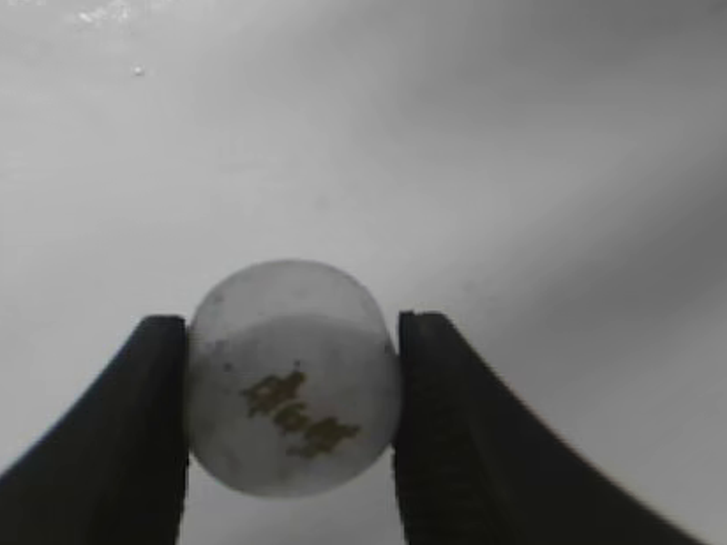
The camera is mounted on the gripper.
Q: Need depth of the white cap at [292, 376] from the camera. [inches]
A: About 4.4 in
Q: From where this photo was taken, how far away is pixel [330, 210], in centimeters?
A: About 20.1 cm
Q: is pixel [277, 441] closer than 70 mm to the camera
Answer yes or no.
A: No
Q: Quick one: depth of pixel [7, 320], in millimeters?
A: About 217 mm
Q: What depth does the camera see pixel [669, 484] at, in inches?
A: About 9.3 in
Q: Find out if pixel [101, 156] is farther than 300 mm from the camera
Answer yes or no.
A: No
